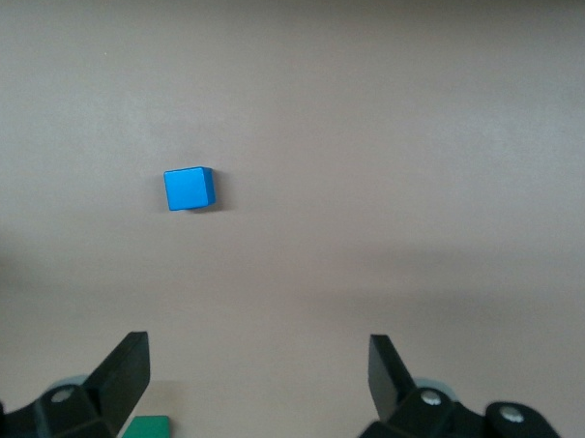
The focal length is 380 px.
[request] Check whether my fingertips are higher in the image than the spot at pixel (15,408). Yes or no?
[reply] Yes.
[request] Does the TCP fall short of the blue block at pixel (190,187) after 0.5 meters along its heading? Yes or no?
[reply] no
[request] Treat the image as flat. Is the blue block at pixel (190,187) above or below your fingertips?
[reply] In the image, the blue block at pixel (190,187) is above the fingertips.
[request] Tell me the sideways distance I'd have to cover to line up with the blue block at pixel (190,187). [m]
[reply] Probably 0.105 meters left.
